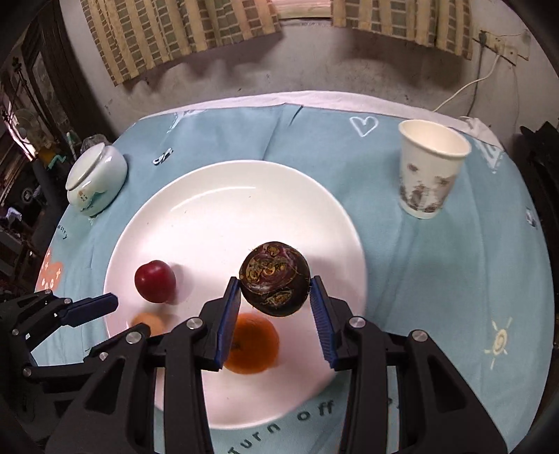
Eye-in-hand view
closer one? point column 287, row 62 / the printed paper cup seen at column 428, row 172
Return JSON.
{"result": "printed paper cup seen at column 428, row 172"}
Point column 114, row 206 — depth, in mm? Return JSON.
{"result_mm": 280}
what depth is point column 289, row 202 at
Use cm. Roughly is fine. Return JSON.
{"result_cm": 20}
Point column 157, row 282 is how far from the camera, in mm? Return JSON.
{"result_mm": 161}
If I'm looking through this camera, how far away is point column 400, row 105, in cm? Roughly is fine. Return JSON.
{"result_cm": 28}
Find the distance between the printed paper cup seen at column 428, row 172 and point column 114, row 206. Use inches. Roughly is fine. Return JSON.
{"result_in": 16}
